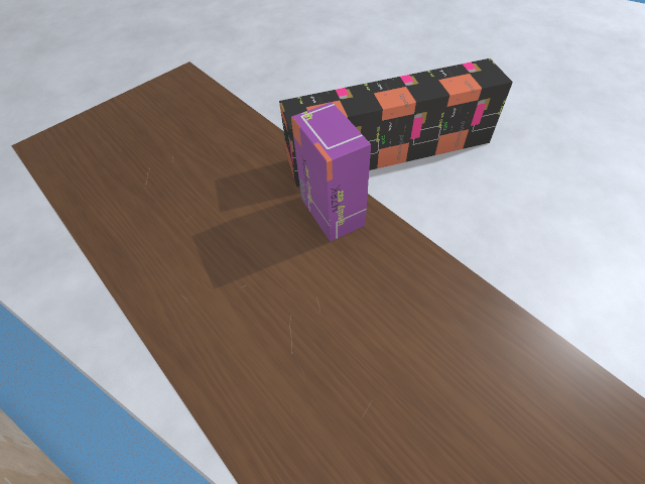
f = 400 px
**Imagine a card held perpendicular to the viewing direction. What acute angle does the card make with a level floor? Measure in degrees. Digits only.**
35

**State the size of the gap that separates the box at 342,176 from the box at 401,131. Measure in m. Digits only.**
0.01

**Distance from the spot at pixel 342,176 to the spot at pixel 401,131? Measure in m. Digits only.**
0.12

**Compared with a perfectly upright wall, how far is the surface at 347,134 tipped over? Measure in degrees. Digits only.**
90

